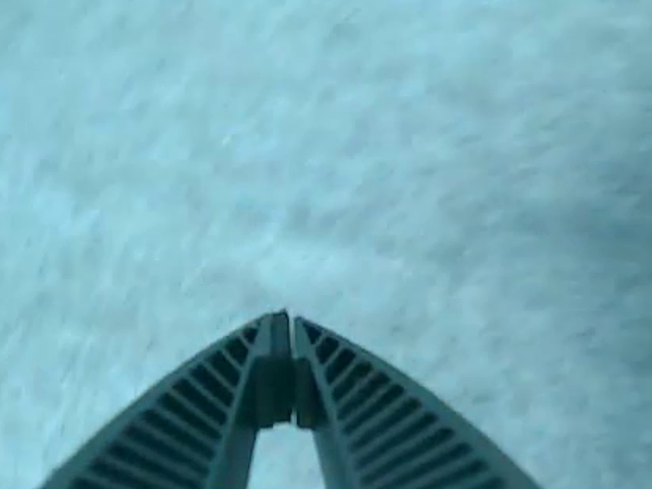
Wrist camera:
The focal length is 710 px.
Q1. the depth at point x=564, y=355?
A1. 0.309 m

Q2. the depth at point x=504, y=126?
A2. 0.331 m

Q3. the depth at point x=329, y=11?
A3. 0.355 m

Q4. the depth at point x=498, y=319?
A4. 0.315 m

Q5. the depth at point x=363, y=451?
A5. 0.098 m

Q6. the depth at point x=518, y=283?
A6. 0.317 m

